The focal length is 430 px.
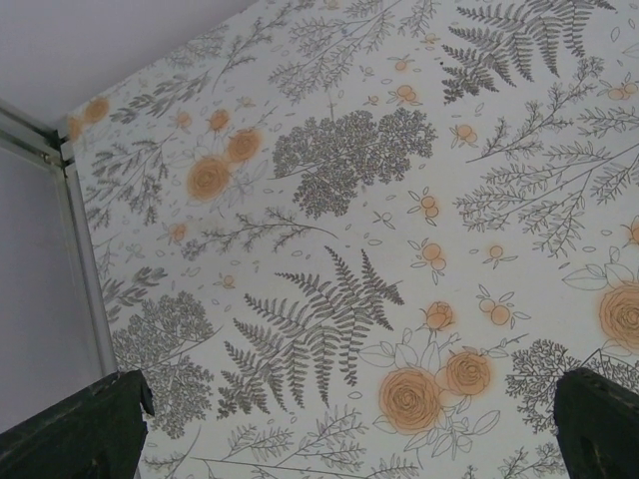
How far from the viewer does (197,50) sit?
1.372ft

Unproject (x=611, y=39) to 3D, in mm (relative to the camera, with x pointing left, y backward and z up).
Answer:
(-212, -300, 146)

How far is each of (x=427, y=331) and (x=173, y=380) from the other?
0.193 meters

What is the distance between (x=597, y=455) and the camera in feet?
0.253

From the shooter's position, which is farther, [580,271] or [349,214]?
[349,214]

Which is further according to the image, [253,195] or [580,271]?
[253,195]

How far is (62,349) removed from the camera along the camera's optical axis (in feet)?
1.233

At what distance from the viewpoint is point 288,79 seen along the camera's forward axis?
0.377 meters

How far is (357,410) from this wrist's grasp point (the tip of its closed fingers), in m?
0.206

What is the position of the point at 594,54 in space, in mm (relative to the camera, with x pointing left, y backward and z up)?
(-200, -301, 135)

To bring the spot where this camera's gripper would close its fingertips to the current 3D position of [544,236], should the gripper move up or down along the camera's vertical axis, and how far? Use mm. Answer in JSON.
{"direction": "up", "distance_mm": 37}

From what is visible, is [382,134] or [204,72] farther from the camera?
[204,72]

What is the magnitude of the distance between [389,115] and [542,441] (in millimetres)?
248

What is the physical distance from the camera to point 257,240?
342mm

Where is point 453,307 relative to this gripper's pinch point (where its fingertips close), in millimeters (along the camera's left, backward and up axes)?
(-83, -189, -11)

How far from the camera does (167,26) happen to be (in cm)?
41.6

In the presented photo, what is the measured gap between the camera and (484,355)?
27.0 cm

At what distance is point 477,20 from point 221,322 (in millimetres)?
312

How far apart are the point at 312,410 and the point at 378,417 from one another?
0.046 metres

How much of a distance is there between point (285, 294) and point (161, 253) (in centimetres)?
11.8

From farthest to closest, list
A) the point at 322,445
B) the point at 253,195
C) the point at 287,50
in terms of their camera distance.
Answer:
the point at 287,50, the point at 253,195, the point at 322,445

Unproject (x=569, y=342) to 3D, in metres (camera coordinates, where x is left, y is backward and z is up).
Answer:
(-0.154, -0.257, -0.064)

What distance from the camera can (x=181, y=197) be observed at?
37.6 centimetres

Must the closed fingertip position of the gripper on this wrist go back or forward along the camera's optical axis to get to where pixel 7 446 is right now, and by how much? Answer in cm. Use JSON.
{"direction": "back", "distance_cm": 3.1}

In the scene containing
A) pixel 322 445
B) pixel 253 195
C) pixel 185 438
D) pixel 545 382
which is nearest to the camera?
pixel 545 382

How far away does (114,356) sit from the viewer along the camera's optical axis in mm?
358

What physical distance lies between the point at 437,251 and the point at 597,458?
0.737 ft
